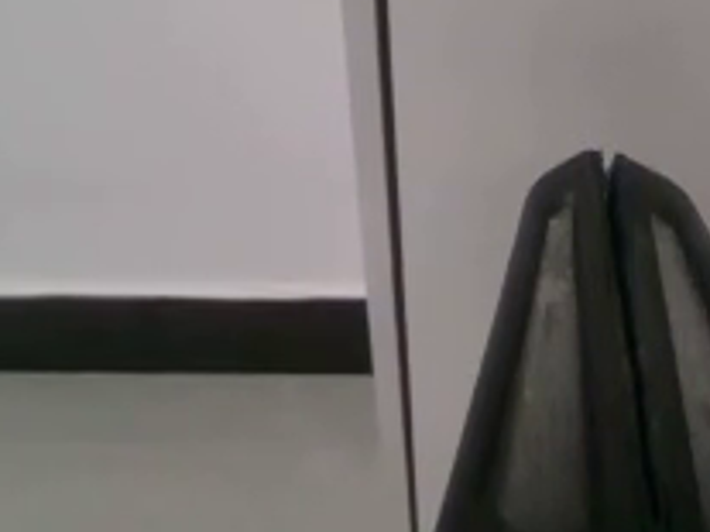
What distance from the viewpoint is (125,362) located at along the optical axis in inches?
30.32

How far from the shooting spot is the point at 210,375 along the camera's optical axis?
0.770m

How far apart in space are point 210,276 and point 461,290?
405mm

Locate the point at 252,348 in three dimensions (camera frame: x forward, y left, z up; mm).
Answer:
(751, 64, -53)

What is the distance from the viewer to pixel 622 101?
0.289 meters

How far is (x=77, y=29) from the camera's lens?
2.012 feet

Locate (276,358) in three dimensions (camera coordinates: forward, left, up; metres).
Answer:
(0.757, 0.050, -0.060)

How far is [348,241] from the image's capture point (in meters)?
0.694

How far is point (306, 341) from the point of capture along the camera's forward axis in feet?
2.446

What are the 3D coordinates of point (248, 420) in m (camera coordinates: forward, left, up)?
(0.745, 0.066, -0.098)

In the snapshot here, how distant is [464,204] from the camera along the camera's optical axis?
0.316 meters

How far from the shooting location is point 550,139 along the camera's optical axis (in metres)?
0.298

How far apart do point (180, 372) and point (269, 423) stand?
73mm

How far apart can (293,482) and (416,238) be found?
1.351ft

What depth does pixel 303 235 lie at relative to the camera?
697 millimetres
